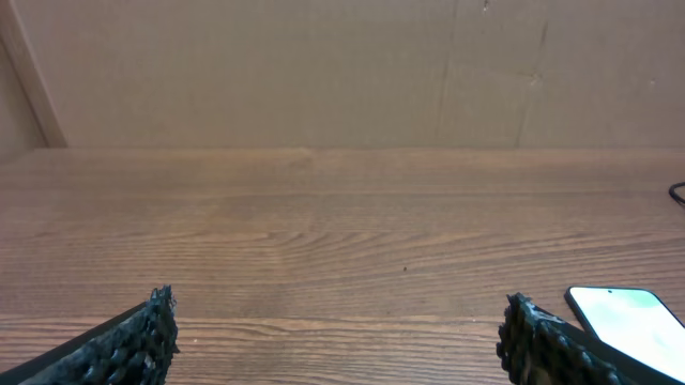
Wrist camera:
Which direction and how far sideways to align the fingertips with the phone at (624,314) (mm)? Number only. Use signs: + is left. -237
Teleop check — nudging the hand 80 mm forward, would it still be short of the phone at (624,314)? Write 1 for yes and 0 for no. 1
